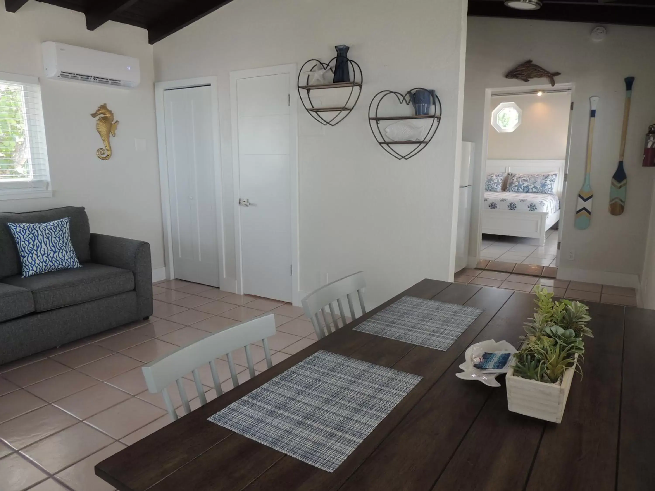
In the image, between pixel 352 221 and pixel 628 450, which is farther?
pixel 352 221

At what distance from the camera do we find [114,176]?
15.1 feet

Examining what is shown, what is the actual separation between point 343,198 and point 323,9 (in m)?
1.49

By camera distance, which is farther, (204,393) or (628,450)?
(204,393)

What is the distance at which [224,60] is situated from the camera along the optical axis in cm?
435

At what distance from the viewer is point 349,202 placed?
12.6 feet

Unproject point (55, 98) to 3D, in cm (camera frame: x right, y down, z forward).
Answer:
(-232, -125, 406)

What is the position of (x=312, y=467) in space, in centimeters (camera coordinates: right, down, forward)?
(-3, 47, 100)

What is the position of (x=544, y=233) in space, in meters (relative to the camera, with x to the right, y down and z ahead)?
(3.05, -0.16, 6.69)

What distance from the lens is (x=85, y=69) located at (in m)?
4.05

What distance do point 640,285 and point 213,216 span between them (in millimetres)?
4119

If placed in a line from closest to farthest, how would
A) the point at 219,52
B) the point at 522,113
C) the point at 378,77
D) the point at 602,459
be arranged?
the point at 602,459 < the point at 378,77 < the point at 219,52 < the point at 522,113

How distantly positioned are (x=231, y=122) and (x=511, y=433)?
386cm

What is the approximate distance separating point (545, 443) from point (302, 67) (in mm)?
3473

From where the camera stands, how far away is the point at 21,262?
3.52m

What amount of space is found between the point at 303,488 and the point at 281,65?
12.0ft

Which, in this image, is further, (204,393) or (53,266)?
(53,266)

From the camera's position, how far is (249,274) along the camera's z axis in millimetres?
4582

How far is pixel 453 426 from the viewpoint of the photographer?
3.75ft

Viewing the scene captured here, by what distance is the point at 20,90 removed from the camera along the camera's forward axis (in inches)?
153

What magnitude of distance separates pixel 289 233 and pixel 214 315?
0.96 metres

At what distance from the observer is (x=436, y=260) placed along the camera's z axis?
3.53m

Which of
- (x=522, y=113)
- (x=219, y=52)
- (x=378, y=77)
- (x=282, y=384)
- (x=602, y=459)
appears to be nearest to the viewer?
(x=602, y=459)
